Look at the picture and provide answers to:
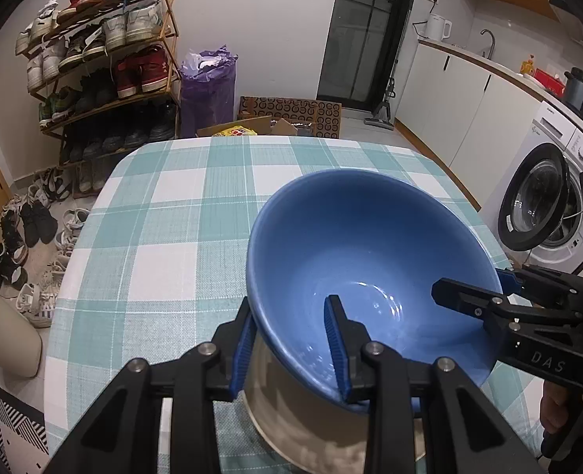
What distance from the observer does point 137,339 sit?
0.580 ft

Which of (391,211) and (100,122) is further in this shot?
(100,122)

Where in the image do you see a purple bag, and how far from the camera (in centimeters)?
(208, 84), 62.3 centimeters

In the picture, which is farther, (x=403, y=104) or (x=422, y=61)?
(x=403, y=104)

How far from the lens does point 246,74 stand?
88.4 cm

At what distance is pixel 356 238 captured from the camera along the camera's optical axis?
199 mm

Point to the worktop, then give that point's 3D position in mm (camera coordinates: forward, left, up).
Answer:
(169, 230), at (266, 148, 8)

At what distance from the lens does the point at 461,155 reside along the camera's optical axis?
1.182m

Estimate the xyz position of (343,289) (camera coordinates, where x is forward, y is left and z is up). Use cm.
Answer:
(18.7, -4.2, -4.2)

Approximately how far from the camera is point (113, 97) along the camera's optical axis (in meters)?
0.602

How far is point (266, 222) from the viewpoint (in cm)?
13.1

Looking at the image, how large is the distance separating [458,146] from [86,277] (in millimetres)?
1756

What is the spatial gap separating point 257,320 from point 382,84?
2068 millimetres

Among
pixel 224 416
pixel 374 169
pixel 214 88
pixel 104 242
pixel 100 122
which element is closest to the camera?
pixel 224 416

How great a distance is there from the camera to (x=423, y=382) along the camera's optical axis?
0.062m

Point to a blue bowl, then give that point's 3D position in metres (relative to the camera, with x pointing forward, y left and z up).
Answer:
(373,262), at (0.198, -0.071, -0.022)

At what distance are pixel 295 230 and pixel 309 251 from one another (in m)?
0.025

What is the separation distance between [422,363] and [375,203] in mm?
140

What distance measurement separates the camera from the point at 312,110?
3.405ft

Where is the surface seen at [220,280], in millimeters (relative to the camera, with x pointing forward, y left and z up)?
(234, 72, -44)
